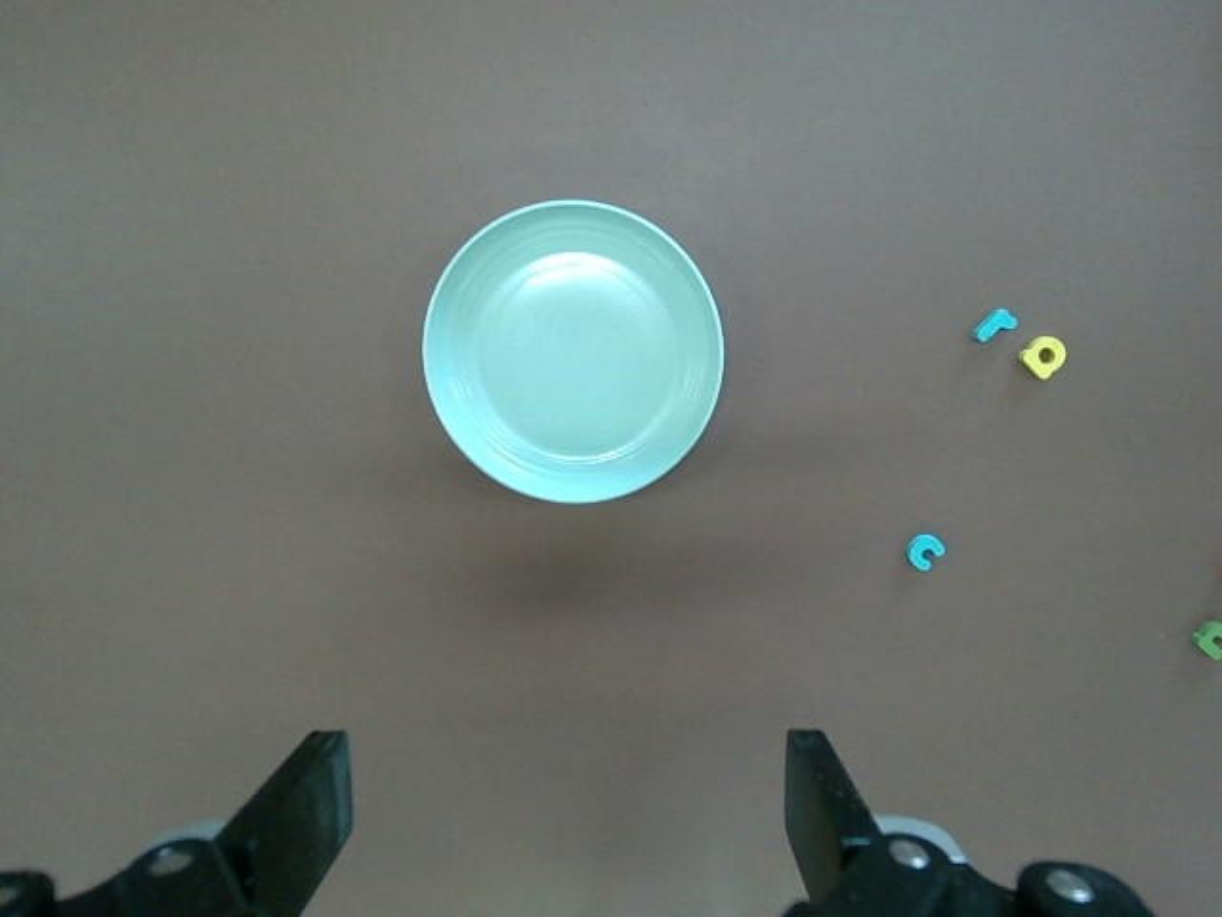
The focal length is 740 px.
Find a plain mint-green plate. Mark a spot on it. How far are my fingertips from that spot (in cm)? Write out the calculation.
Where the fingertips would meet: at (570, 746), depth ≈ 16.4 cm
Plain mint-green plate: at (575, 354), depth ≈ 50.5 cm
Forward = object depth - fingertip depth = 50.5 - 16.4 = 34.1 cm
Right of the fingertips ≈ -1.8 cm
Down from the fingertips ≈ -13.9 cm
Distance = √(forward² + right² + down²) = √(34.1² + (-1.8)² + (-13.9)²) = 36.9 cm
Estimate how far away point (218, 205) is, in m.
0.492
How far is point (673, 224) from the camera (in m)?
0.488
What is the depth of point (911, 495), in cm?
52.8
